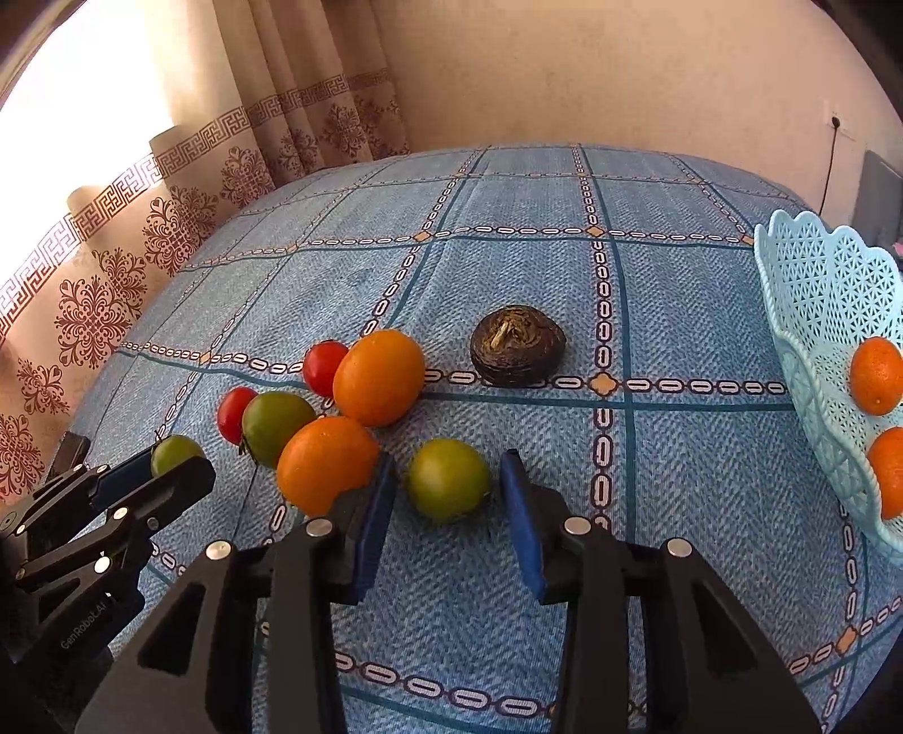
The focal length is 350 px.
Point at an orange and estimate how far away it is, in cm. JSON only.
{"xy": [377, 383], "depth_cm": 13.3}
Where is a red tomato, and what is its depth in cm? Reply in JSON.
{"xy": [321, 360], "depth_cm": 15.5}
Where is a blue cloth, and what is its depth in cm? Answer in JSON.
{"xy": [631, 248], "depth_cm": 19.5}
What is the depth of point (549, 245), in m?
0.212
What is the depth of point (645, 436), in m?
0.119
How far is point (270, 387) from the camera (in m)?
0.180
